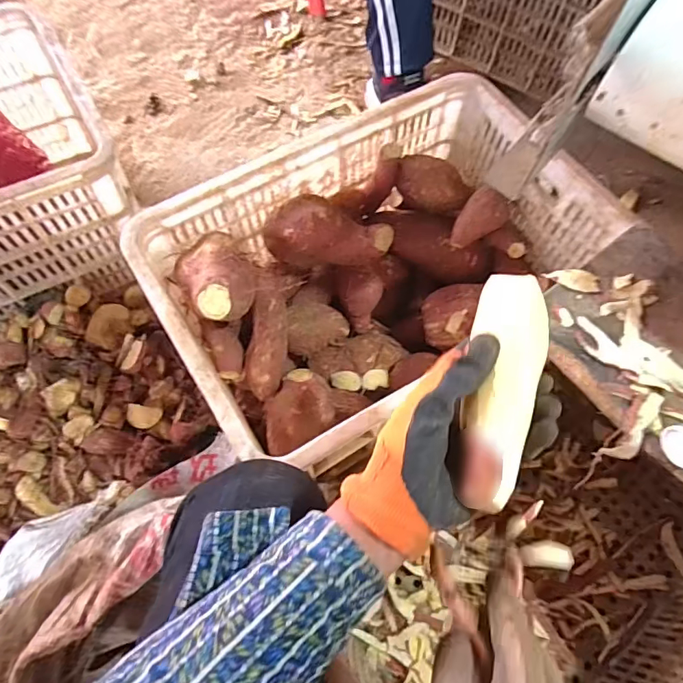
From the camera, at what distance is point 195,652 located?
251 millimetres

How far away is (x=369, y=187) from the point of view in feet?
2.321

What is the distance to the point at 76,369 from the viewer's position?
0.717m

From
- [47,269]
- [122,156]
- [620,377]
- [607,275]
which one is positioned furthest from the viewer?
[122,156]

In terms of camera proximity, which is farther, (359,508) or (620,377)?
(620,377)

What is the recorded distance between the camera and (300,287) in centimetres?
70.9

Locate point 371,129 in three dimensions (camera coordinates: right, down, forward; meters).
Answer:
(0.040, -0.284, 0.644)

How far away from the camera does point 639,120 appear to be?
398 mm

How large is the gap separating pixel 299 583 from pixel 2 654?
0.488 meters

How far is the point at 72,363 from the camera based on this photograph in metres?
0.725

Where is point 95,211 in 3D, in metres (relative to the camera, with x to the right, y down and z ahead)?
(-0.345, -0.183, 0.674)

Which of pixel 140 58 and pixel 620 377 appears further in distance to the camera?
pixel 140 58

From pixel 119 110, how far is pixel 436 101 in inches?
27.51

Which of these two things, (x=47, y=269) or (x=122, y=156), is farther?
(x=122, y=156)

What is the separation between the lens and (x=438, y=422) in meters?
0.285

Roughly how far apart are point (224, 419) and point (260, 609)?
22.8cm

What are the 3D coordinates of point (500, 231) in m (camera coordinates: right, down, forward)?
(0.244, -0.169, 0.736)

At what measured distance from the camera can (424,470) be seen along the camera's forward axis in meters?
0.280

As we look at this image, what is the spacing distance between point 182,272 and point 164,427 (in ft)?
0.889

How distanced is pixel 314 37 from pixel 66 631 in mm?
1208

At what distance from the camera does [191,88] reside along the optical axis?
1039mm

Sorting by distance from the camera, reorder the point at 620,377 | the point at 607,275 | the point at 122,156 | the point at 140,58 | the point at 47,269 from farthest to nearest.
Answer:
the point at 140,58 → the point at 122,156 → the point at 47,269 → the point at 607,275 → the point at 620,377

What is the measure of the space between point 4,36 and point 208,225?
50.4 cm
